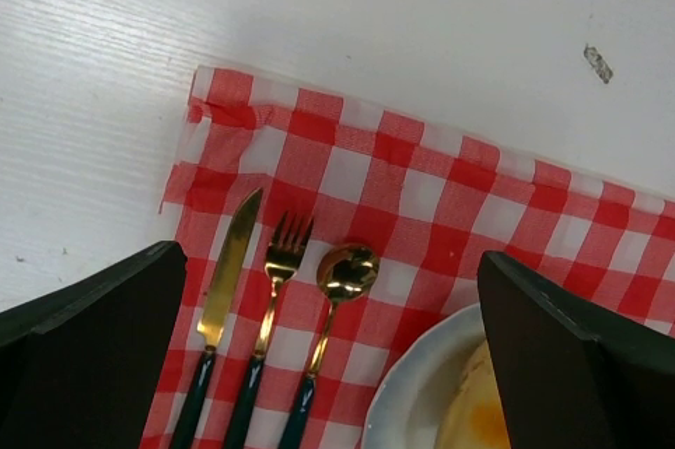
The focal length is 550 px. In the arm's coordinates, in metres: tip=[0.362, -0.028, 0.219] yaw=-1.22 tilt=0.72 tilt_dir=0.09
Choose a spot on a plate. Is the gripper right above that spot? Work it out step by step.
Plate: at (413, 396)
Going straight down, the gripper lands at: (271, 162)
Gap right in the image: about 0.092 m
Gap up in the image: about -0.161 m
Image right, in the arm's axes = (cos(yaw), sin(yaw)) = (cos(-1.22), sin(-1.22)) = (0.344, -0.939)
Image up, in the arm's axes = (-sin(yaw), cos(yaw)) = (0.939, 0.344)
Move = gap right * image right + gap up * image up = 0.092 * (0.344, -0.939) + (-0.161) * (0.939, 0.344) = (-0.120, -0.142) m
New position = tip + move = (0.362, -0.028) + (-0.120, -0.142) = (0.242, -0.170) m
Length of the move = sqrt((-0.120)^2 + (-0.142)^2) = 0.186 m
Lined up (within 0.02 m)? 0.186 >= 0.02, so no
